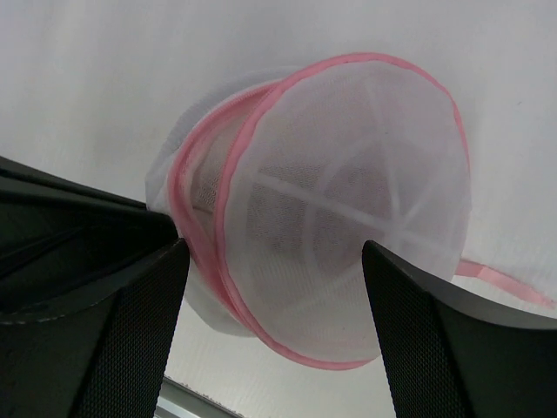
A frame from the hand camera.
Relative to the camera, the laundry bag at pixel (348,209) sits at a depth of 6.7in.
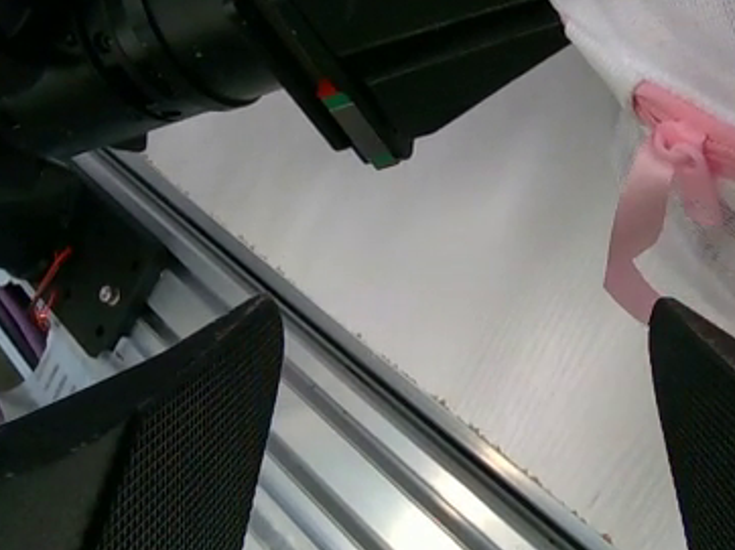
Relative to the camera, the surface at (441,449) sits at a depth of 12.0in.
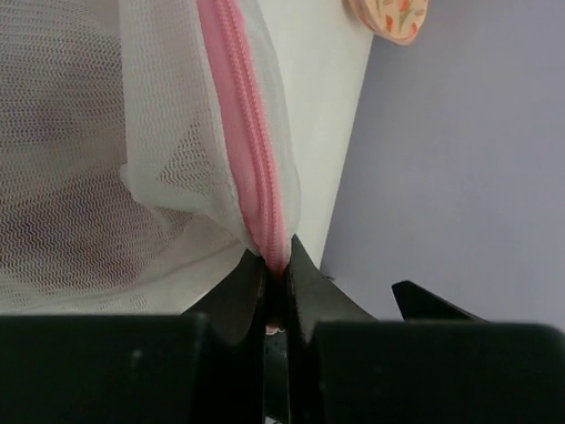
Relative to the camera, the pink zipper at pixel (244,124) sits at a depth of 4.6in.
